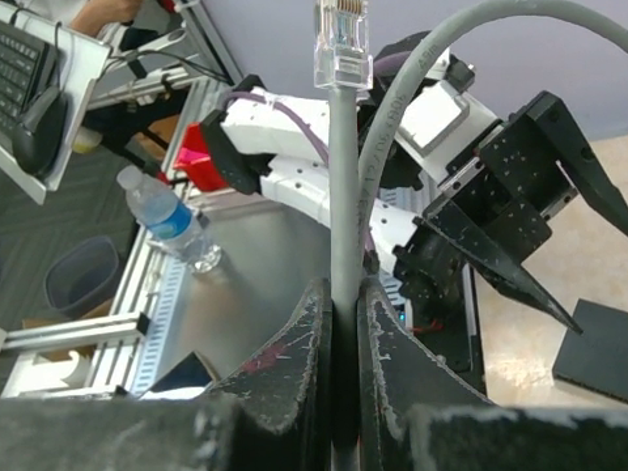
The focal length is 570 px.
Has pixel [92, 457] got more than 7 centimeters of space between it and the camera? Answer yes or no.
No
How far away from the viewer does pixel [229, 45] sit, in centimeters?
82.2 centimeters
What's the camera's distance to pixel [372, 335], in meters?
0.102 meters
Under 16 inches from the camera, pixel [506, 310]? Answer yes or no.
No
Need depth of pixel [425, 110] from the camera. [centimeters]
33.1 centimeters
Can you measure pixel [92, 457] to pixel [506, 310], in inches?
28.9 inches
